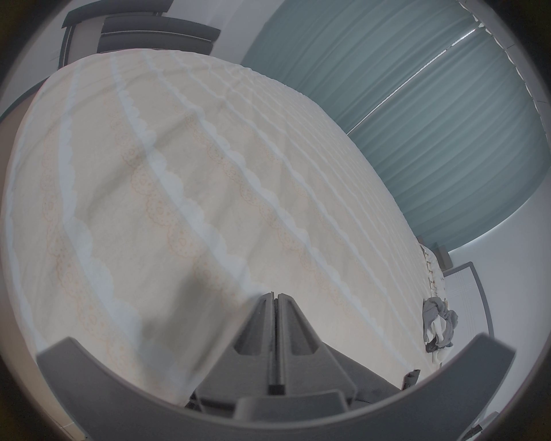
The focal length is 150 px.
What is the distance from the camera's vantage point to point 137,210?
80mm

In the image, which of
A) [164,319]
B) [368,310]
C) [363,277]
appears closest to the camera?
[164,319]

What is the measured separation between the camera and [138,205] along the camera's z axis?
0.08 metres

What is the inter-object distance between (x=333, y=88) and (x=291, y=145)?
1.48 m

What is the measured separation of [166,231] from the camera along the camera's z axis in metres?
0.09

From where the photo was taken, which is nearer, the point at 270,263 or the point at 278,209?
the point at 270,263

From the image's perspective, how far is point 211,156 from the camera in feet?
0.45

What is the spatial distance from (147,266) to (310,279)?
13.6 cm

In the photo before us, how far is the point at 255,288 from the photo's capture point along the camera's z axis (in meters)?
0.11

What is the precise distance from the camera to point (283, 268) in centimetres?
13.0

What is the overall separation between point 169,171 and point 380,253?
386mm

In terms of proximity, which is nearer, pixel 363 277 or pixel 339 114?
pixel 363 277

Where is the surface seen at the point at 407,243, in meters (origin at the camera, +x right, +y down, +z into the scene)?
(0.672, 0.114, 0.586)

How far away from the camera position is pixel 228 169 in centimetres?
14.3

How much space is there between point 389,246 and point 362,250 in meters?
0.20

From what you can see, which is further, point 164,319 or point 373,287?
point 373,287

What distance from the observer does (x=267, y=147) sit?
0.667 feet

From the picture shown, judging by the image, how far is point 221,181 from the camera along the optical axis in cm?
13.3

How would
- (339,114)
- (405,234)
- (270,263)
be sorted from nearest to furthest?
1. (270,263)
2. (405,234)
3. (339,114)

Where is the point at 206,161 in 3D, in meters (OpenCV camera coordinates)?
(-0.067, -0.058, 0.132)

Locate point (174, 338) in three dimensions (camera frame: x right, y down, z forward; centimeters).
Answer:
(-5.9, 7.0, 6.2)

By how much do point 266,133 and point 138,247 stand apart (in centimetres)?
23.0

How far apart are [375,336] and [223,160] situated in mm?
308
